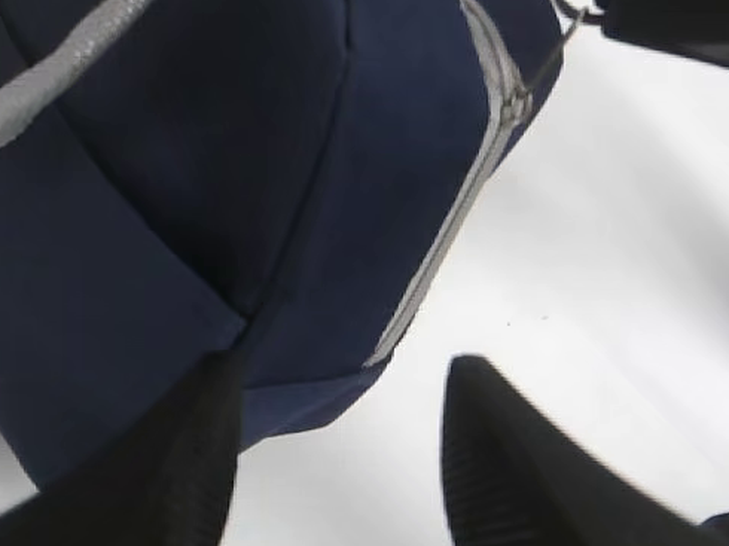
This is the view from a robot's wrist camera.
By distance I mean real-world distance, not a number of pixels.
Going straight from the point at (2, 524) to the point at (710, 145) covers 61.7 centimeters.
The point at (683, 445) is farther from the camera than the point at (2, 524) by 38.1 centimeters.
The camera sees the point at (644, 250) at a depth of 50.6 centimeters.
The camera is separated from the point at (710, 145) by 58.9 centimeters.
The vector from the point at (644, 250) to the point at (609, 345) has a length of 8.7 centimeters.
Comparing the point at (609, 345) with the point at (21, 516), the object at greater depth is the point at (609, 345).
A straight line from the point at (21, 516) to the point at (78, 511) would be 0.5 centimeters long.
